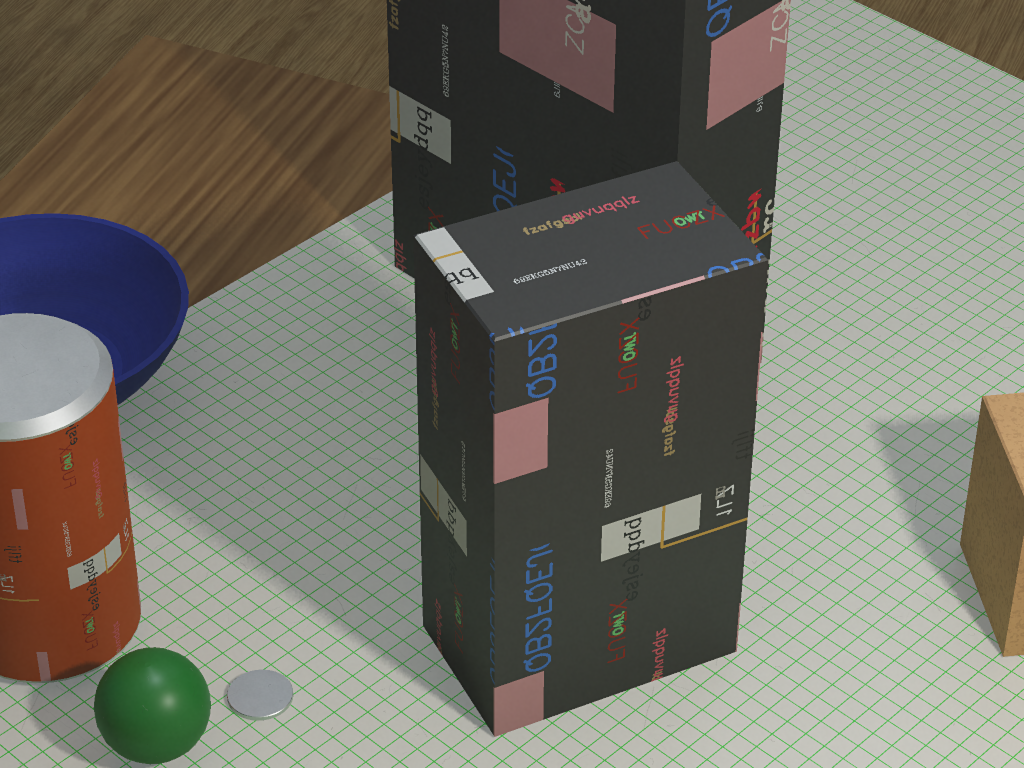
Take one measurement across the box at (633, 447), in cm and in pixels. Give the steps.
Physical size ≈ 11.4 cm
Opposite edges: (419, 453), (753, 444)
Size in the image = sqrt((753 - 419)^2 + (453 - 444)^2) = 334 px
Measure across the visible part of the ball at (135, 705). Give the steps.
Physical size ≈ 3.9 cm
Opposite edges: (94, 705), (210, 705)
Size in the image = 210 - 94 = 116 px
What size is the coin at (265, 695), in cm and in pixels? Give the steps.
Physical size ≈ 2.3 cm
Opposite edges: (227, 695), (292, 695)
Size in the image = 292 - 227 = 65 px
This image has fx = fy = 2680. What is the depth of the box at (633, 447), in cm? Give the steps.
Depth = focal length * physical size / size in the image = 2680 * 11.4 / 334 = 91.5 cm
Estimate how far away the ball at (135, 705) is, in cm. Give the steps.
Depth = focal length * physical size / size in the image = 2680 * 3.9 / 116 = 90.1 cm
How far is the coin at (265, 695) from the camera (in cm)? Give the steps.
Depth = focal length * physical size / size in the image = 2680 * 2.3 / 65 = 94.8 cm
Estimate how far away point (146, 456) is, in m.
1.05
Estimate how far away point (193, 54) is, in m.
1.28
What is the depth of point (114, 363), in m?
1.09
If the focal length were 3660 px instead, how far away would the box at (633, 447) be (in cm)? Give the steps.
Depth = focal length * physical size / size in the image = 3660 * 11.4 / 334 = 124.9 cm
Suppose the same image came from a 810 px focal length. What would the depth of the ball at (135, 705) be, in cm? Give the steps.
Depth = focal length * physical size / size in the image = 810 * 3.9 / 116 = 27.2 cm
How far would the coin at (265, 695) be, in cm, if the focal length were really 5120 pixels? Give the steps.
Depth = focal length * physical size / size in the image = 5120 * 2.3 / 65 = 181.2 cm
